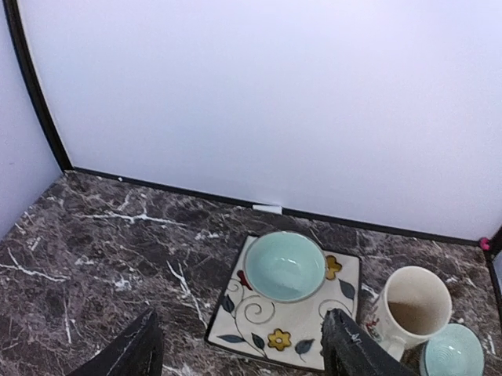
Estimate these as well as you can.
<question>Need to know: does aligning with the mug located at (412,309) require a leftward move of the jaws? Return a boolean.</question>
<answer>False</answer>
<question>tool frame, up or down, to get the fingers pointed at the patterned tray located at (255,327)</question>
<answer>down</answer>
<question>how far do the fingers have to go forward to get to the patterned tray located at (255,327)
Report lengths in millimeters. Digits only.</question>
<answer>171</answer>
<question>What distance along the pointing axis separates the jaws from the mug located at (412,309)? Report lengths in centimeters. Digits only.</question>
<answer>12.4</answer>
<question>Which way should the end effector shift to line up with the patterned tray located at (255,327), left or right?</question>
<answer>right</answer>
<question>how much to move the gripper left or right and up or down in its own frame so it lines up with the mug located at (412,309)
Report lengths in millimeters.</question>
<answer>right: 220, then down: 176</answer>
